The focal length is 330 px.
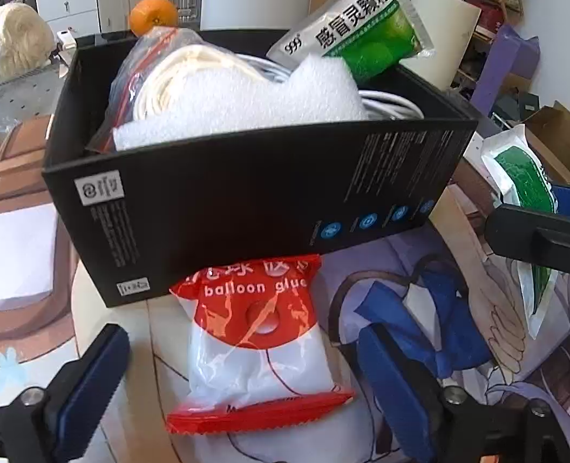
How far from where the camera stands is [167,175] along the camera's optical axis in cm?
8.8

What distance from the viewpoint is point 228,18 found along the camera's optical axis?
1.105 ft

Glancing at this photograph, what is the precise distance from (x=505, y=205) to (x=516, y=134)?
0.057 metres

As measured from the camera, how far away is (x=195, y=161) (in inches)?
3.51

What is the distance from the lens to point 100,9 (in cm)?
127.3

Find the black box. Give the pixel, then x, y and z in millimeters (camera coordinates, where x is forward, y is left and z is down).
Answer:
(247, 201), at (110, 12, -10)

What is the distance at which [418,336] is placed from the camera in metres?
0.139

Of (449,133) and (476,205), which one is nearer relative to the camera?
(449,133)

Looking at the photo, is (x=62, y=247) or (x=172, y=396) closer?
(x=172, y=396)

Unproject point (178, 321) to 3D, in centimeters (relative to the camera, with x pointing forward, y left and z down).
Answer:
(12.6, 4.2, 3.7)

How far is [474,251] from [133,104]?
0.203m

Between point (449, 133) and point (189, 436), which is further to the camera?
point (449, 133)

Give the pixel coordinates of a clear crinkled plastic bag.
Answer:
(138, 67)

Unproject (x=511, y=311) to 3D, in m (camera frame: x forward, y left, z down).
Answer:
(0.157, -0.134, 0.045)

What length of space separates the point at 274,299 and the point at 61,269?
4.01 inches

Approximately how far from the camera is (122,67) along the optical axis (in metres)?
0.131

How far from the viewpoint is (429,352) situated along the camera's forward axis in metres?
0.134

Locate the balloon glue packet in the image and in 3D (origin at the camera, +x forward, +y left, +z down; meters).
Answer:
(256, 347), at (0.103, 0.009, 0.038)

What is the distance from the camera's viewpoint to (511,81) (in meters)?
1.076

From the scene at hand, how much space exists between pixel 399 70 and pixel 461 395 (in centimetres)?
16.6
